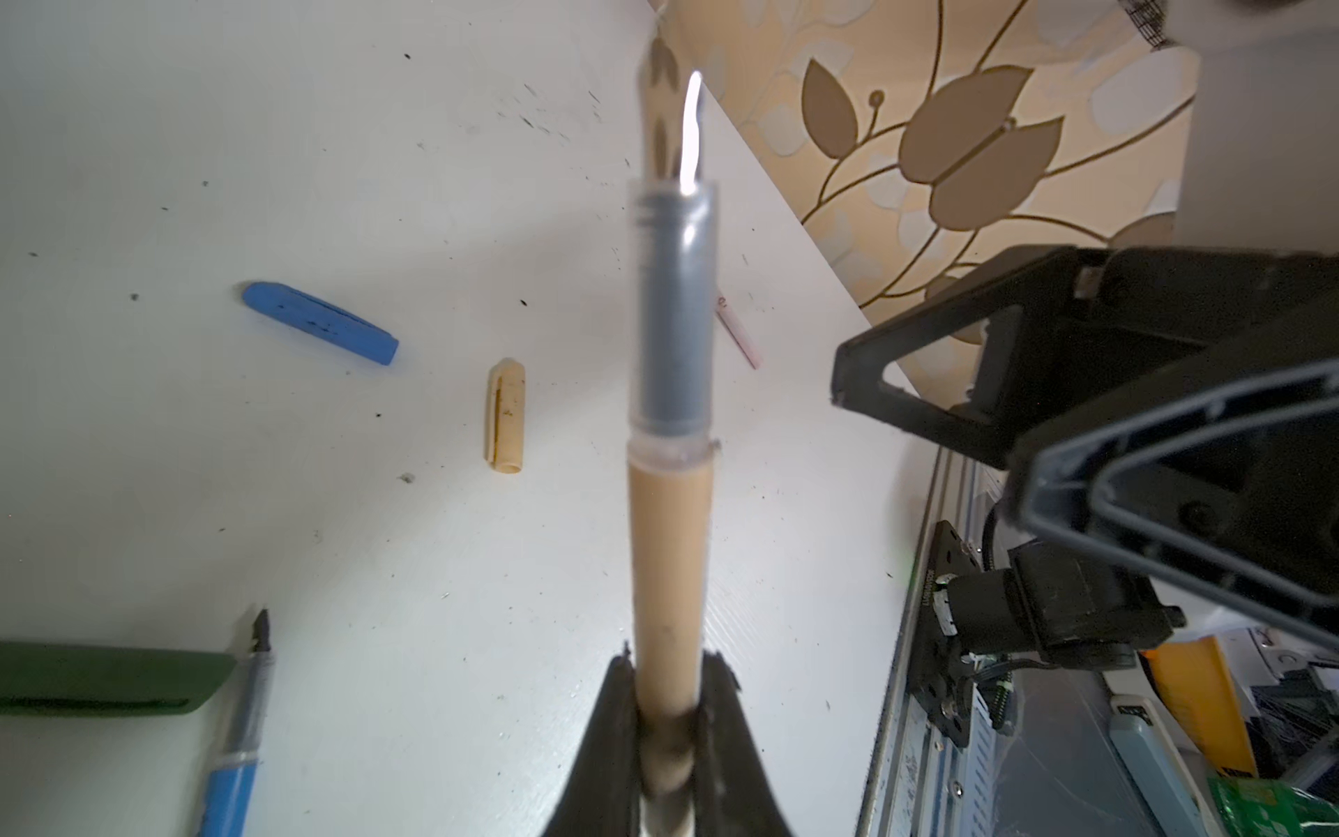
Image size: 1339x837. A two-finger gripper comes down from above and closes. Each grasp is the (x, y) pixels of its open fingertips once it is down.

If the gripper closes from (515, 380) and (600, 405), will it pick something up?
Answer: No

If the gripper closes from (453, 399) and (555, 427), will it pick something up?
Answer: Yes

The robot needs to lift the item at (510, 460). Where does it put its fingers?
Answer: [[469, 410], [540, 423]]

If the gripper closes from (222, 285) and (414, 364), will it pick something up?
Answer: Yes

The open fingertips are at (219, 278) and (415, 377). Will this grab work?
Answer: Yes

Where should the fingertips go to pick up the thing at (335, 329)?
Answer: [[232, 286], [409, 363]]

